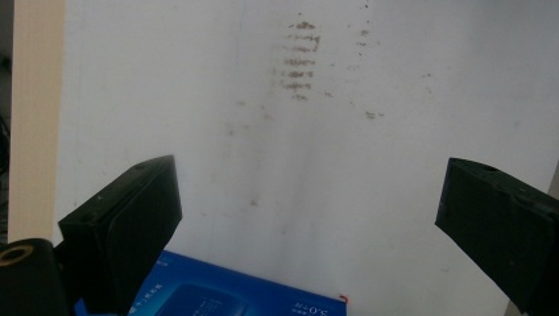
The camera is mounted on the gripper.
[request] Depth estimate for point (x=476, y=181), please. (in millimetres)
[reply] 78 mm
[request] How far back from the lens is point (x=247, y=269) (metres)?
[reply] 0.307 m
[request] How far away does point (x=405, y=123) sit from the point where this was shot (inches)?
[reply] 10.3 in
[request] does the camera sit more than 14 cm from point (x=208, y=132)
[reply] yep
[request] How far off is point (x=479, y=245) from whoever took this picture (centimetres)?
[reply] 7.8 cm
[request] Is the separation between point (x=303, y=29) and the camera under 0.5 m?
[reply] yep
